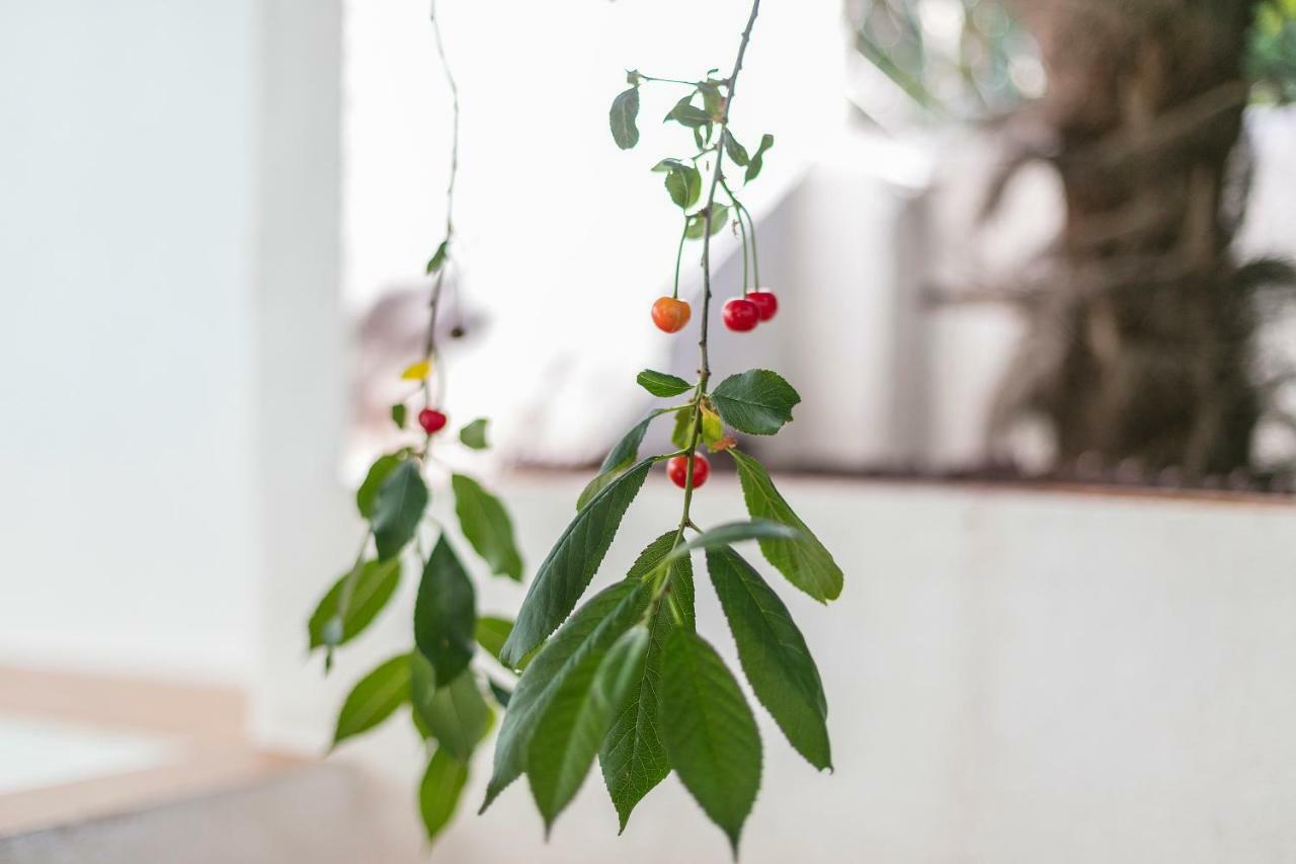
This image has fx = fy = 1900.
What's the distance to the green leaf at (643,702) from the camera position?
75.2 cm.

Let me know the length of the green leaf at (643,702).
12.0 cm.

